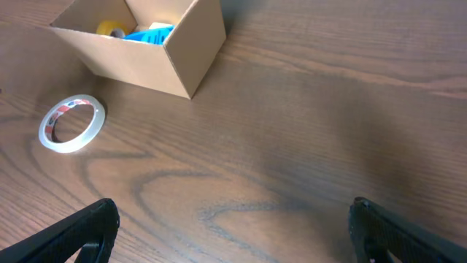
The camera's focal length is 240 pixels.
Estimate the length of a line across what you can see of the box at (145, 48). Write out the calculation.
Physical span ≈ 21.0 cm
Edge pixels: (74, 48), (219, 48)
Span in pixels = 219 - 74 = 145 px
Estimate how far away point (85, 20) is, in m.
0.353
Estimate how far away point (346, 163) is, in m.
0.263
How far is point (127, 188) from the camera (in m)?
0.288
